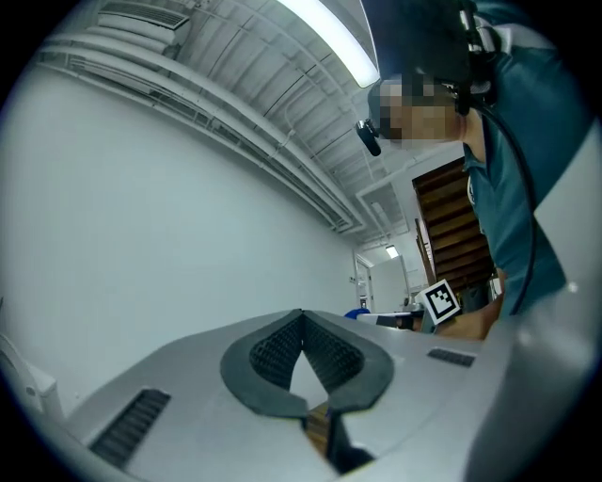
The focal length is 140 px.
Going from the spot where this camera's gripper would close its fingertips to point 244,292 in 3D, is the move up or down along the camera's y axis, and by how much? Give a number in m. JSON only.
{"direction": "down", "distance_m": 0.314}

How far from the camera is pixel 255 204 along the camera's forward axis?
1263 mm

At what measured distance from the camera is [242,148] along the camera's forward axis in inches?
44.04

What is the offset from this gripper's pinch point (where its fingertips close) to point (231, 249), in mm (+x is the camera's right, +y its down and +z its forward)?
(-519, 8, 871)

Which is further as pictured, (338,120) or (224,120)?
(338,120)

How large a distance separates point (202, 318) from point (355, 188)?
7.286 feet

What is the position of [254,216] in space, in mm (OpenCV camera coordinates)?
(-418, -220, 1219)

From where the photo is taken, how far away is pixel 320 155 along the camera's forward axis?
1.521 m

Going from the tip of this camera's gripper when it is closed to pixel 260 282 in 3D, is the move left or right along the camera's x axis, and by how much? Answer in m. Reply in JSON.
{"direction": "left", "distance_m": 0.333}

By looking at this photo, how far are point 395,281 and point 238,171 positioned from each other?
317.9 cm

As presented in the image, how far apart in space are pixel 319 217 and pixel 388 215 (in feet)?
4.561

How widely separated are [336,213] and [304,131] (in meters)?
1.214

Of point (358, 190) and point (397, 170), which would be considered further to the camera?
point (358, 190)

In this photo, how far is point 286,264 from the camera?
1.335 m

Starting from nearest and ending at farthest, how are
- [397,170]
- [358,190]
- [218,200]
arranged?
[218,200] → [397,170] → [358,190]

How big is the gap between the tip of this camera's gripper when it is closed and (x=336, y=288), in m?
1.884

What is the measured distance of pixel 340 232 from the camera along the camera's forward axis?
2337 mm

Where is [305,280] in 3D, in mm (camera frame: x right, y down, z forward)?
(41, 404, 1452)

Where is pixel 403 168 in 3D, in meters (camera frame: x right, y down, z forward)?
(1.167, -0.846, 1.314)

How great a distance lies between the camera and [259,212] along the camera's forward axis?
127.2 cm

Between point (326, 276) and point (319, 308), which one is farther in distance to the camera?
point (326, 276)

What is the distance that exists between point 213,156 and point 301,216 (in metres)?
1.148

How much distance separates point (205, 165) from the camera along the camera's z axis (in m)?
0.972

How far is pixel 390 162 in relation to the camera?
1492mm

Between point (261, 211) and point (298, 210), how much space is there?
571mm

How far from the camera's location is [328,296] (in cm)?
166.9

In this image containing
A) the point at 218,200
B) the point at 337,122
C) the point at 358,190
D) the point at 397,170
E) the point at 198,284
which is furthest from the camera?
the point at 358,190
